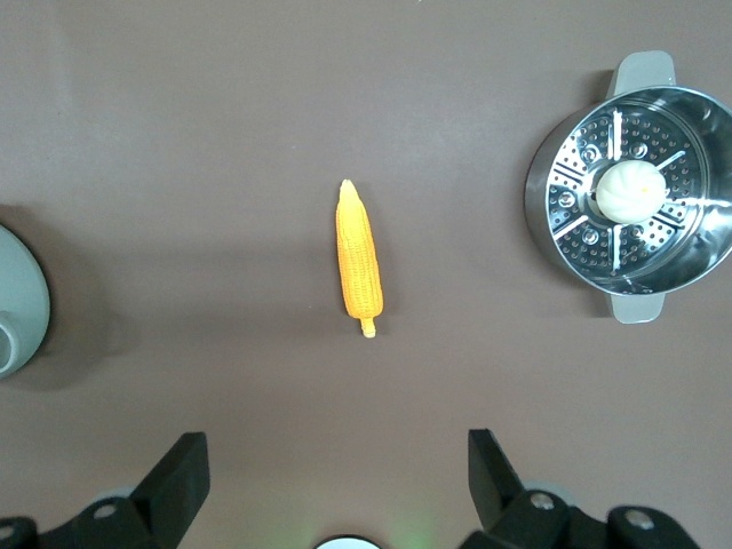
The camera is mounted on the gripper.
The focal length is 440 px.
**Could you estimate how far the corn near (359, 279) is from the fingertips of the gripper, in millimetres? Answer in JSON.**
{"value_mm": 406}

